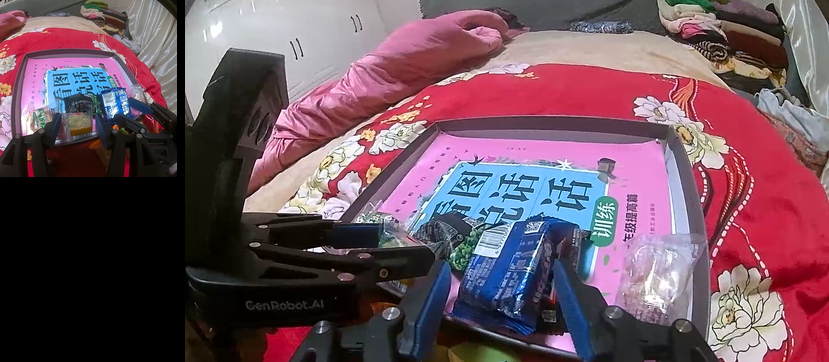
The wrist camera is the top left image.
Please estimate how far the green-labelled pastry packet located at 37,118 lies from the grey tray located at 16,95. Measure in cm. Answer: 7.3 centimetres
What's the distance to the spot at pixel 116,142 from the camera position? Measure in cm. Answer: 5.9 centimetres
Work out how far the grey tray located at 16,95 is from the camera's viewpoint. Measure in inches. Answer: 4.6 inches
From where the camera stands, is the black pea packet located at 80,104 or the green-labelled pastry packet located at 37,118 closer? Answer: the green-labelled pastry packet
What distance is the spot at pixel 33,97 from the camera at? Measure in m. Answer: 0.144 metres
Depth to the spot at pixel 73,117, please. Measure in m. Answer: 0.111 metres
